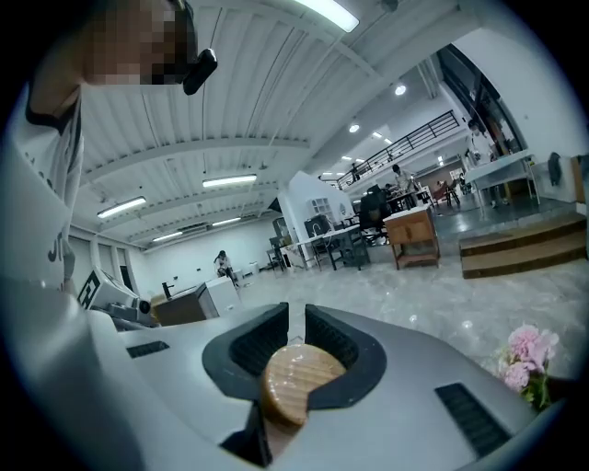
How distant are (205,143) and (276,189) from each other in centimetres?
285.7

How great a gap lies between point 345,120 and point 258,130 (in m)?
1.59

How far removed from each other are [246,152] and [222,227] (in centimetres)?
330.1

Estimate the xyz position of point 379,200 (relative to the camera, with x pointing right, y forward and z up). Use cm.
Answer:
(166.0, 253.7, 73.1)

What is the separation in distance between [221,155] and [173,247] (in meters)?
4.04

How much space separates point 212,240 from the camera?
15.411ft

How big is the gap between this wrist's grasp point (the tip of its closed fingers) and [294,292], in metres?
2.64

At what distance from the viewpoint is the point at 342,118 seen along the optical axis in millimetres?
1988

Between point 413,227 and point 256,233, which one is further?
point 256,233

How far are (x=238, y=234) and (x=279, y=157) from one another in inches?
128.83

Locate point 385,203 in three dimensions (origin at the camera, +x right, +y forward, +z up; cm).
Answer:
(169.7, 240.7, 62.8)

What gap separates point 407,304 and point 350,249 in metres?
1.60

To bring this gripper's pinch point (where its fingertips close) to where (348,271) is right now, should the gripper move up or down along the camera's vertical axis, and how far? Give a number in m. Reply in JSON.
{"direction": "down", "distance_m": 0.631}

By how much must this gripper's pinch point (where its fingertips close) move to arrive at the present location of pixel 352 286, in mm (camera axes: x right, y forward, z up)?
(813, 1781, -685)

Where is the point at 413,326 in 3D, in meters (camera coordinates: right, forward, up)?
(0.893, 0.769, -0.694)

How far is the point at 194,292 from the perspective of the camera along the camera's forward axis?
1120 mm

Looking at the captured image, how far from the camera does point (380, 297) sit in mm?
1343

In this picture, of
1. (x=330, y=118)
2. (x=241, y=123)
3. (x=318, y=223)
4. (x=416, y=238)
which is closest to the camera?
(x=416, y=238)

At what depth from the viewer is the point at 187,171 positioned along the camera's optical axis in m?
2.22

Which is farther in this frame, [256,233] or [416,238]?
[256,233]

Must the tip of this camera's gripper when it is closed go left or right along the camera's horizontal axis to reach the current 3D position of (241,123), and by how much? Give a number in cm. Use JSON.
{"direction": "left", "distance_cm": 87.4}

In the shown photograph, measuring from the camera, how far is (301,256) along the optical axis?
13.349 ft

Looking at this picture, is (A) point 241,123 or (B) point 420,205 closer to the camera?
(B) point 420,205

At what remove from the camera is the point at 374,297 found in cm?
140.2

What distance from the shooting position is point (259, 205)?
16.444ft

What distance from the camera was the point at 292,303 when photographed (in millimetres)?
2085

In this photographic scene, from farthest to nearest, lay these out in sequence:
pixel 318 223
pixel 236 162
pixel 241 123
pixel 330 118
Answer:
pixel 318 223 → pixel 236 162 → pixel 330 118 → pixel 241 123
